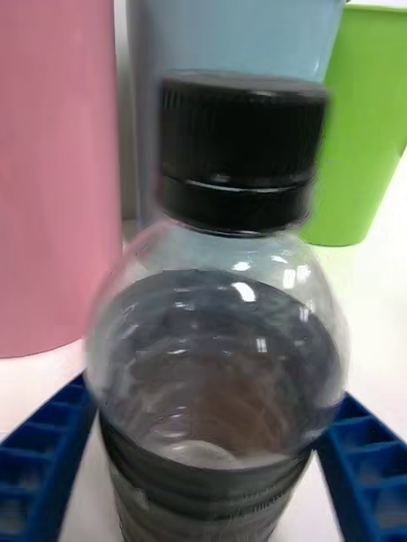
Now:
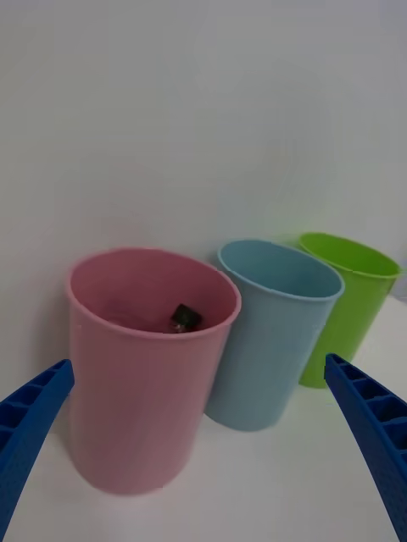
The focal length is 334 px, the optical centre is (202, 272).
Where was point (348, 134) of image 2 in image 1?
out of view
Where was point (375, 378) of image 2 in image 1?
out of view
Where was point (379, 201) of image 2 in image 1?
out of view
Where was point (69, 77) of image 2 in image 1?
out of view
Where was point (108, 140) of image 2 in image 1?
out of view
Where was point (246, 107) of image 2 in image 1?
out of view
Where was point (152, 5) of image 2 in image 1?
out of view
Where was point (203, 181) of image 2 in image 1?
out of view
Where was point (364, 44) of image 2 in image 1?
out of view
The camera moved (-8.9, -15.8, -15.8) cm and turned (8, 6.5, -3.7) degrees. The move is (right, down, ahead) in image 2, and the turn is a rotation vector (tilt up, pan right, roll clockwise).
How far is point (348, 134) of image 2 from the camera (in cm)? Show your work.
In image 1: out of view, so can't triangulate
Depth ≈ 53.8 cm
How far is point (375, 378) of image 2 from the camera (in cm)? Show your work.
In image 1: out of view, so can't triangulate
Depth ≈ 61.4 cm
